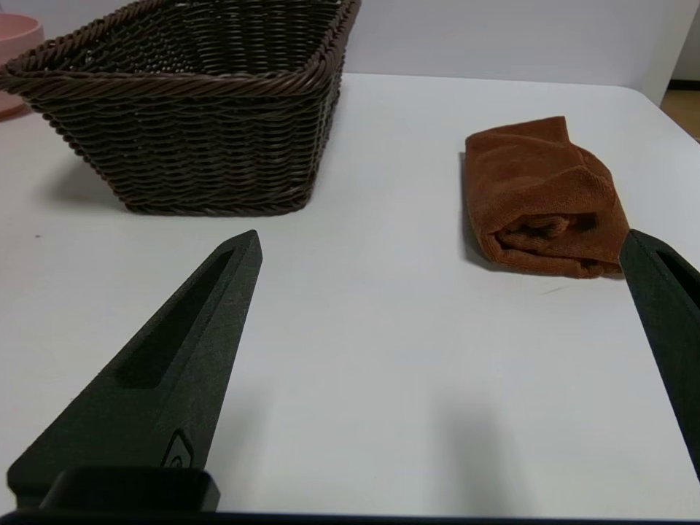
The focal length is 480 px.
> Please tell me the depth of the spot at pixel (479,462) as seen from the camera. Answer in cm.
19.7 cm
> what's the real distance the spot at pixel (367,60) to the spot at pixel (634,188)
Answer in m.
0.357 m
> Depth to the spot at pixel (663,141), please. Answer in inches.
17.8 in
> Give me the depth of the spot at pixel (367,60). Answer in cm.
59.1 cm
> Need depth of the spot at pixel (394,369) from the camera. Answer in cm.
23.8 cm
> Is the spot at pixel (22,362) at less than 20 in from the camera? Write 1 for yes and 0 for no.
1
